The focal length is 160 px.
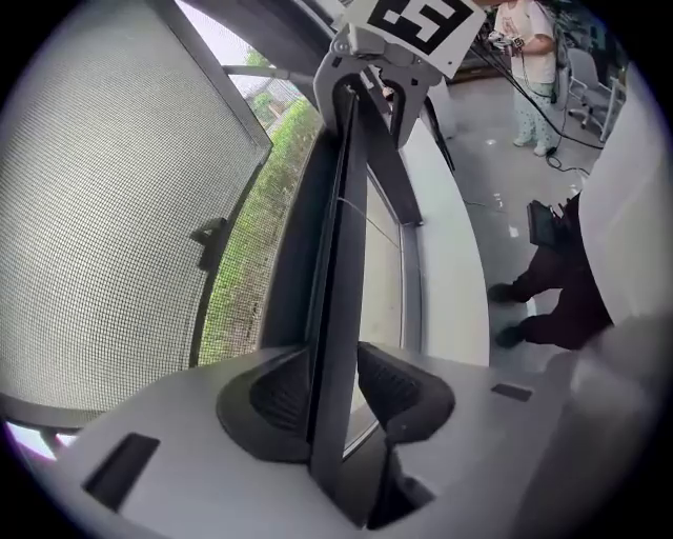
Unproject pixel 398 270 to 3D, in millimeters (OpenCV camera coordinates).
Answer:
(336, 9, 808)

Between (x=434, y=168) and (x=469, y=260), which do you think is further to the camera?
(x=434, y=168)

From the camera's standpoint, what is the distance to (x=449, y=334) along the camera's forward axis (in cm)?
58.3

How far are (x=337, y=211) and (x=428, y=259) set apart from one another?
777mm

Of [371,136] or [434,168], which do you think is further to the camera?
[434,168]

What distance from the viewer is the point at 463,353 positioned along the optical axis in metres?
0.522

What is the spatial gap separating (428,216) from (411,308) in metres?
0.526

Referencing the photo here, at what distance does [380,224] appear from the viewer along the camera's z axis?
2.362 feet

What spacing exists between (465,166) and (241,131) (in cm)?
159.4

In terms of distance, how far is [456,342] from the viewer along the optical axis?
1.814ft

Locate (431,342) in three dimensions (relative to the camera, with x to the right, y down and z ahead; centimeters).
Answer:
(43.9, 33.6, 61.5)

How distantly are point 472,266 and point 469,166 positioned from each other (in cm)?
104.7

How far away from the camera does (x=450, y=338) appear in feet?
1.884

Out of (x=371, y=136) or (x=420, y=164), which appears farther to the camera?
(x=420, y=164)

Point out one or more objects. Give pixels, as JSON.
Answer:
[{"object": "small dark latch", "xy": [210, 240]}, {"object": "open sash", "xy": [105, 211]}]

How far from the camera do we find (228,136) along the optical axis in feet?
1.038

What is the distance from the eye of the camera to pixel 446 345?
1.883 feet

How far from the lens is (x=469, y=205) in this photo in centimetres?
91.4
